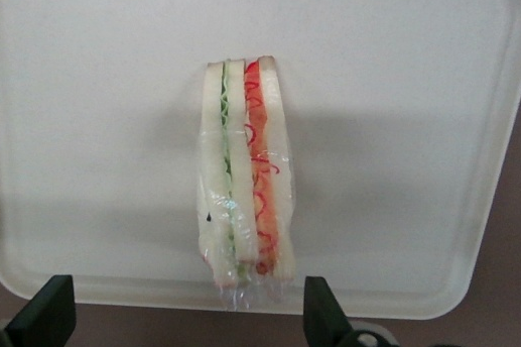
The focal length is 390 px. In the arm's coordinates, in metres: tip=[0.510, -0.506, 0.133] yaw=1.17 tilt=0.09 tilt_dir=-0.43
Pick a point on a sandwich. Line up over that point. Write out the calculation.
Sandwich: at (244, 181)
Spot straight below the gripper: (199, 218)
Error right in the picture ≈ 0.026 m
Error up in the picture ≈ 0.022 m
Picture right, in the arm's axes = (cos(yaw), sin(yaw)) = (cos(1.17), sin(1.17)) = (0.390, 0.921)
Picture up, in the arm's axes = (-sin(yaw), cos(yaw)) = (-0.921, 0.390)
Move = error right * picture right + error up * picture up = 0.026 * (0.390, 0.921) + 0.022 * (-0.921, 0.390) = (-0.010, 0.033) m
Target = tip + move = (0.510, -0.506) + (-0.010, 0.033) = (0.500, -0.473) m
Length of the move = sqrt((-0.010)^2 + 0.033^2) = 0.034 m
Lined up to begin with (within 0.02 m)? 0.034 >= 0.02, so no
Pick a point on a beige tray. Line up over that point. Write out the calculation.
Beige tray: at (78, 60)
Spot straight below the gripper: (199, 218)
Error right in the picture ≈ -0.084 m
Error up in the picture ≈ 0.088 m
Picture right, in the arm's axes = (cos(yaw), sin(yaw)) = (cos(1.17), sin(1.17)) = (0.390, 0.921)
Picture up, in the arm's axes = (-sin(yaw), cos(yaw)) = (-0.921, 0.390)
Move = error right * picture right + error up * picture up = -0.084 * (0.390, 0.921) + 0.088 * (-0.921, 0.390) = (-0.114, -0.043) m
Target = tip + move = (0.510, -0.506) + (-0.114, -0.043) = (0.396, -0.549) m
Length of the move = sqrt((-0.114)^2 + (-0.043)^2) = 0.122 m
Lined up to begin with (within 0.02 m)? 0.122 >= 0.02, so no
